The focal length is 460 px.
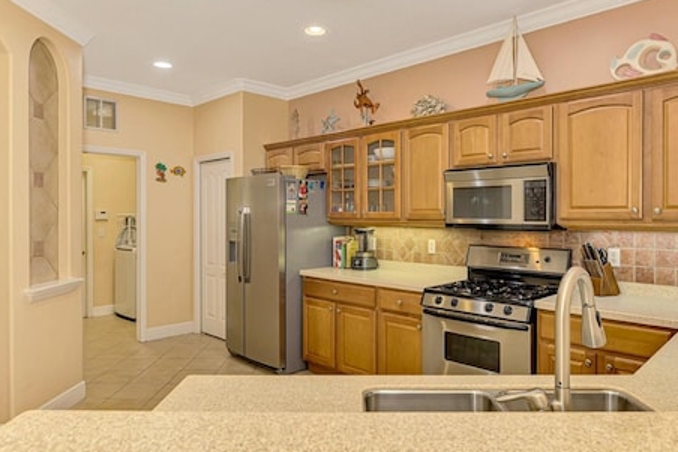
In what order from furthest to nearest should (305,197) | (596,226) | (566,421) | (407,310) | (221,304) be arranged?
(221,304) → (305,197) → (407,310) → (596,226) → (566,421)

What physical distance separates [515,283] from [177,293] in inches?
144

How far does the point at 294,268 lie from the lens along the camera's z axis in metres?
4.05

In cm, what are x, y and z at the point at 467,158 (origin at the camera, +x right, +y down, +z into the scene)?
(91, -48, 325)

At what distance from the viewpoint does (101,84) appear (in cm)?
462

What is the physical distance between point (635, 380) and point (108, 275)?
6445 mm

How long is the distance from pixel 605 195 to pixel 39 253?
3539 millimetres

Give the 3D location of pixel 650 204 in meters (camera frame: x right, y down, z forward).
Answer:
(1.68, -0.12, 2.48)

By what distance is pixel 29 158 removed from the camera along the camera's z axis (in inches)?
115

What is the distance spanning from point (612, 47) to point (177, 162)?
4.27 metres

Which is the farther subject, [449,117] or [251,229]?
[251,229]

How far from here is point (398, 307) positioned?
131 inches

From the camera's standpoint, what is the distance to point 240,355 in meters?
4.38

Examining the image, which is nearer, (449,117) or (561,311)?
(561,311)

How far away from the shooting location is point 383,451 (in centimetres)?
73

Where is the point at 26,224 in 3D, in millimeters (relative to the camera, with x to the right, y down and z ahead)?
(-1939, -12, 2879)

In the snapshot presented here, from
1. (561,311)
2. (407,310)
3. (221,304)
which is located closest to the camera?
(561,311)

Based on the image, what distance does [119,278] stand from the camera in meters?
6.18

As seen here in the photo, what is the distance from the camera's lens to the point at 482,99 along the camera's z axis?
347cm

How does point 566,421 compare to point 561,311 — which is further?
point 561,311

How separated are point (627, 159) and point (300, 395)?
228cm

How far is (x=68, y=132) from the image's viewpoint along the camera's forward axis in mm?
3218

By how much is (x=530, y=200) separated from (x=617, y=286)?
70 cm
